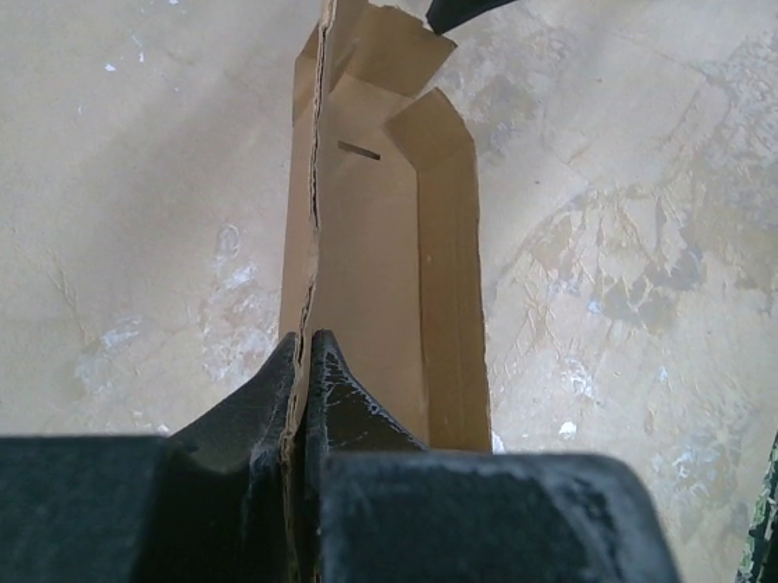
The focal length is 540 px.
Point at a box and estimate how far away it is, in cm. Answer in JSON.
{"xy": [380, 255], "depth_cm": 31.3}
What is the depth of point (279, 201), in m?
0.336
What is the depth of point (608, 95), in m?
0.392
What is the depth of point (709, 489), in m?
0.296
